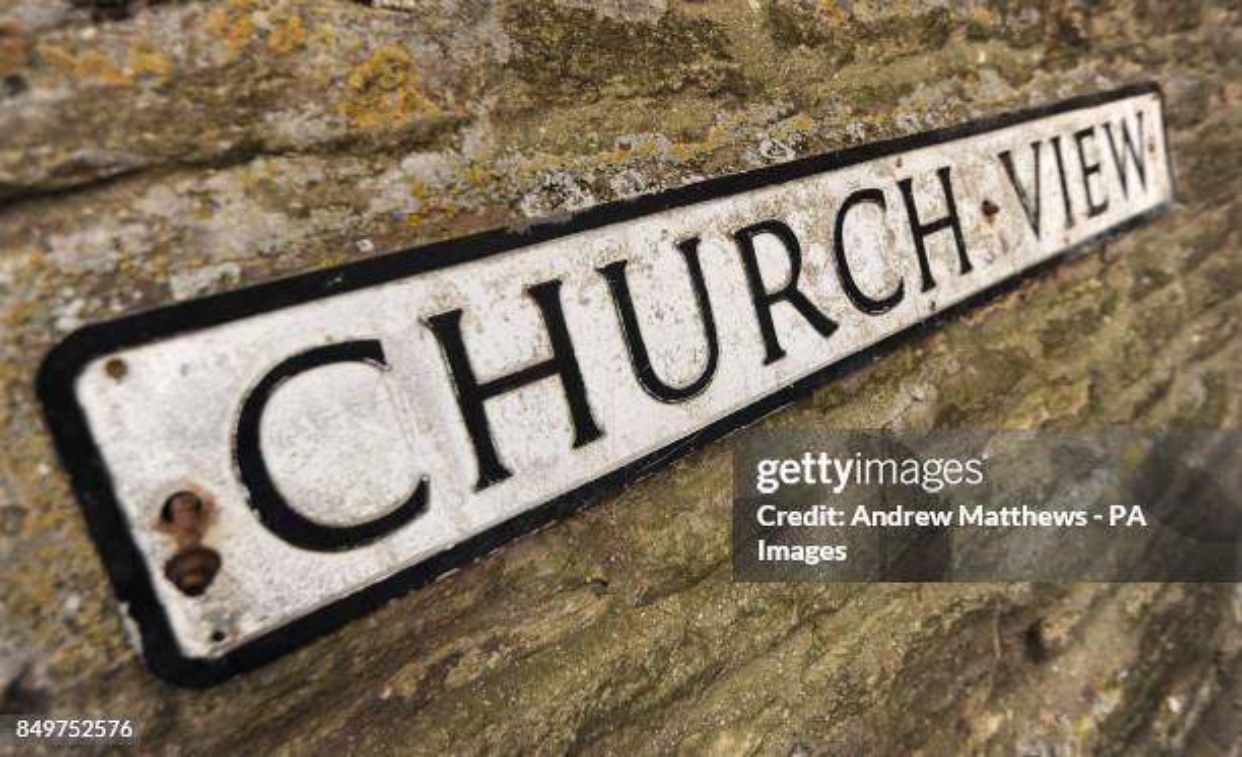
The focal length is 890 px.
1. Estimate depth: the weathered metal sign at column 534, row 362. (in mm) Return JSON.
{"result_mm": 580}
